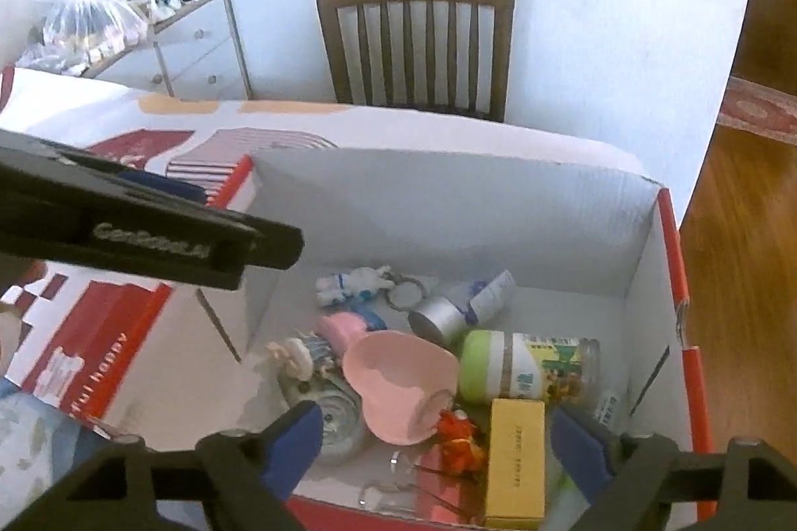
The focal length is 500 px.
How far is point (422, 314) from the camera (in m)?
0.310
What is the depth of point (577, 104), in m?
1.136
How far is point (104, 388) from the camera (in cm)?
20.3
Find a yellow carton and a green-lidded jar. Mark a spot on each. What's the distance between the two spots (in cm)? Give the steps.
Yellow carton: pixel (514, 472), depth ≈ 24.6 cm
Green-lidded jar: pixel (554, 370), depth ≈ 27.4 cm
Offset in the image plane ≈ 5.7 cm
Depth offset = 27.4 − 24.6 = 2.8 cm
Straight-line distance = √(offset in the image plane² + depth offset²) = √(5.7² + 2.8²) = 6.4 cm
